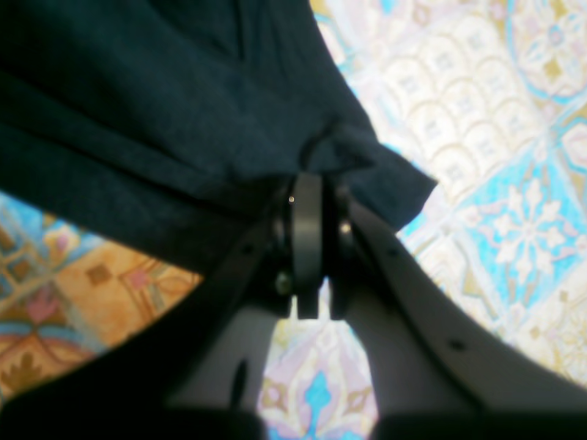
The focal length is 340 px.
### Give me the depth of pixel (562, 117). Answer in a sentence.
Looking through the camera, pixel (562, 117) is about 0.21 m away.

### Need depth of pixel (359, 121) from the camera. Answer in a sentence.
The estimated depth of pixel (359, 121) from the camera is 0.16 m.

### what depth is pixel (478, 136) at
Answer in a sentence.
Pixel (478, 136) lies at roughly 0.19 m from the camera.

